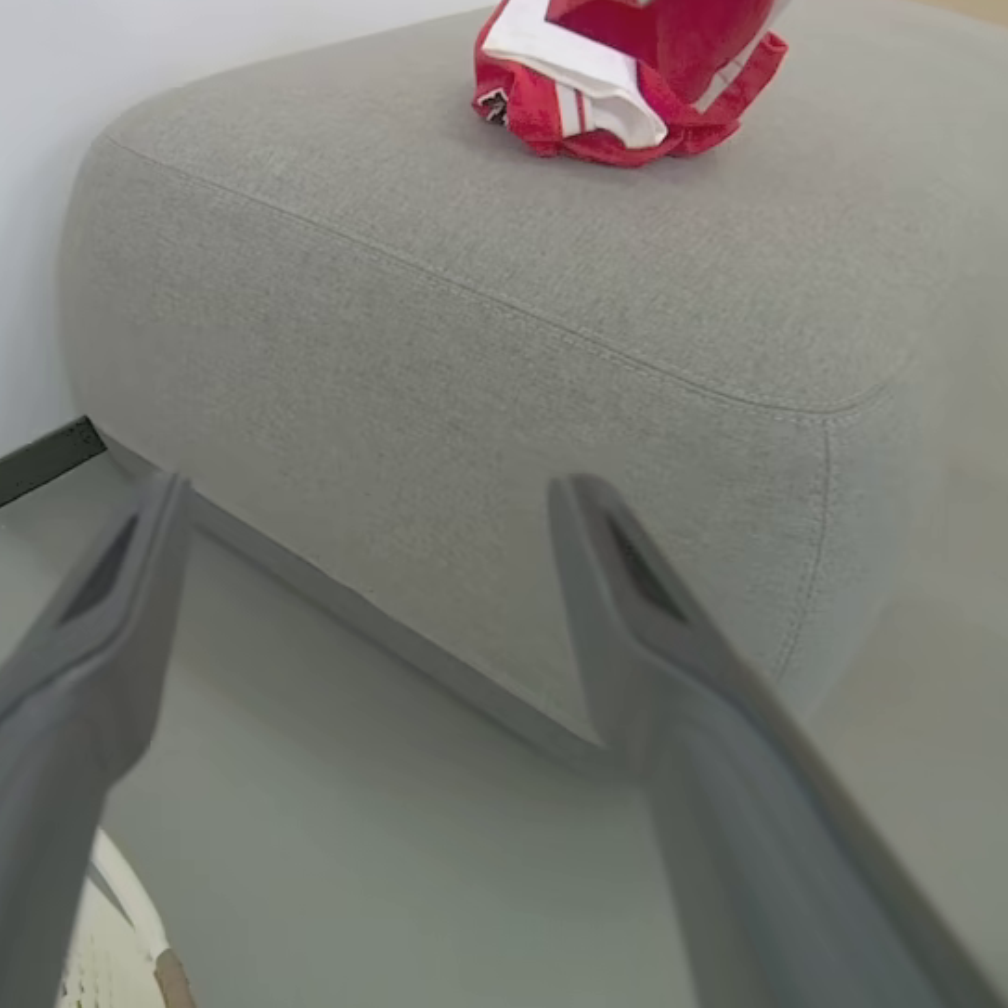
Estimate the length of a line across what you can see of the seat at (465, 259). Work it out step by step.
True size ≈ 49.8 cm
Edge pixels: (122, 118), (930, 452)
Apparent size = √((930 - 122)² + (452 - 118)²) = 874 px
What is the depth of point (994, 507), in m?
0.87
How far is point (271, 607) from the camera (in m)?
0.69
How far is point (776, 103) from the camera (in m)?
0.62
